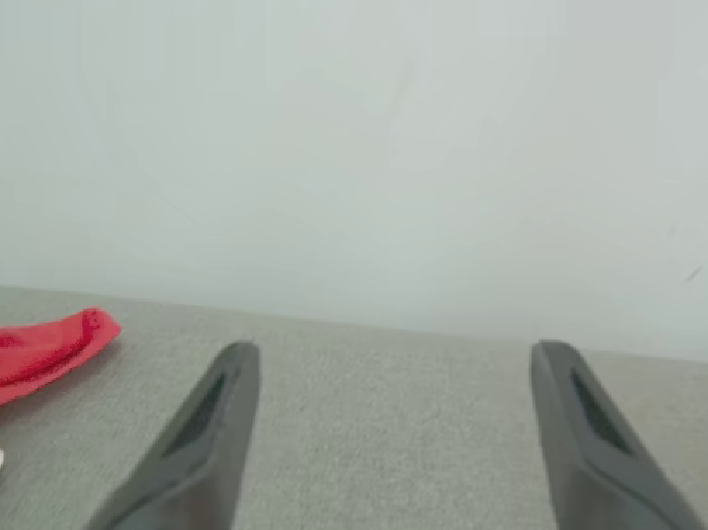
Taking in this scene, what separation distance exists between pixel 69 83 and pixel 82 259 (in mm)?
133

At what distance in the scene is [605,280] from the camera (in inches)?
21.48

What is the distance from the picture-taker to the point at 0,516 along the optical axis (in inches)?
9.28

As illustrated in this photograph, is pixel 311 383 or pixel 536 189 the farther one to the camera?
pixel 536 189

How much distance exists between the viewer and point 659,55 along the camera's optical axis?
478 millimetres

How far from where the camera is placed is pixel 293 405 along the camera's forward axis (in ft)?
1.018

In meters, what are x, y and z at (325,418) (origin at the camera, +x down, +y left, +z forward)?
(0.068, 0.013, 0.304)

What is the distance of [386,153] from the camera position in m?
0.507

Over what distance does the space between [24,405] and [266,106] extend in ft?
0.906

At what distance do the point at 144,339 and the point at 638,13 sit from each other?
38.4cm

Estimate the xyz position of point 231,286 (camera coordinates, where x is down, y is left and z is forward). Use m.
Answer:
(0.017, 0.097, 0.549)

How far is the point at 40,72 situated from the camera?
48.7 cm

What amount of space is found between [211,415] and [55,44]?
1.519 ft

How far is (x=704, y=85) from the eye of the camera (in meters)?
0.485

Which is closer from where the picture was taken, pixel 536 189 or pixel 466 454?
pixel 466 454

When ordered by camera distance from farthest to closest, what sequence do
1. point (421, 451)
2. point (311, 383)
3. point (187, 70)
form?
point (187, 70) > point (311, 383) > point (421, 451)

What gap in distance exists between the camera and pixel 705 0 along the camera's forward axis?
1.517 ft

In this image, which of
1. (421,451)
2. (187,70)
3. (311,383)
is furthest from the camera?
(187,70)

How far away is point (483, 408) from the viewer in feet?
1.062

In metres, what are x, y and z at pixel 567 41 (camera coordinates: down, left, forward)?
(-0.154, -0.147, 0.475)

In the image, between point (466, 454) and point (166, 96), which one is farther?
point (166, 96)

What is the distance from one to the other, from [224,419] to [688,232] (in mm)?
523

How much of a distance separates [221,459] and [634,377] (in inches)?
13.58
